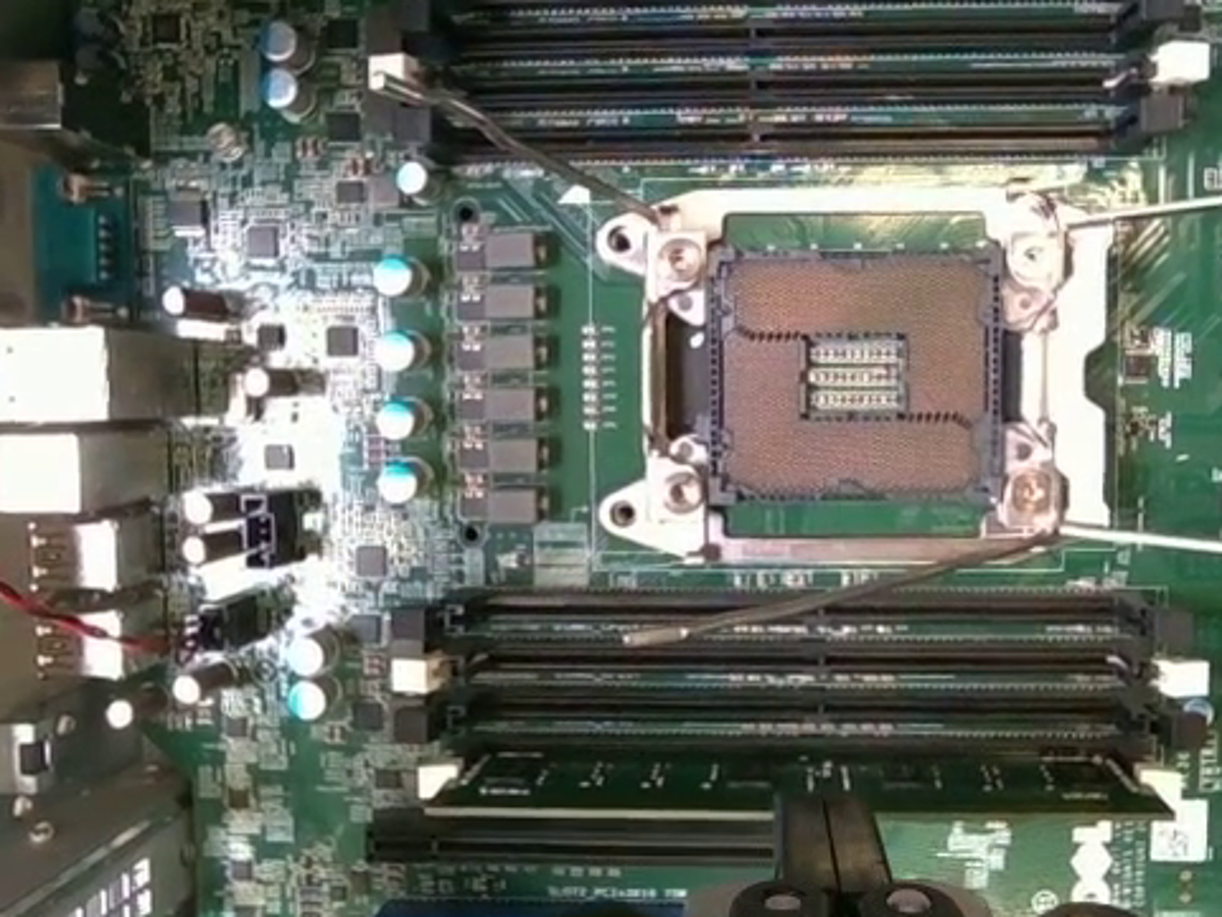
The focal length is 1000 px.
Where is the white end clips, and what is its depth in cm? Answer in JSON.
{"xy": [435, 781], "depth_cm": 19.5}
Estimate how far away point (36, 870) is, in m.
0.180
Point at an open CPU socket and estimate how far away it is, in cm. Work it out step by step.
Pixel: (859, 369)
Edge pixels: (644, 375), (1083, 375)
Span in the image = 1083 - 644 = 439 px
True span ~ 8.7 cm
Distance = focal length * true span / span in the image = 1000 * 8.7 / 439 = 19.8 cm
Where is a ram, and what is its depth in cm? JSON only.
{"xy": [570, 781], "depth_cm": 19.4}
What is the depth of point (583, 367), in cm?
20.9
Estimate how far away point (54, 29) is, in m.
0.204
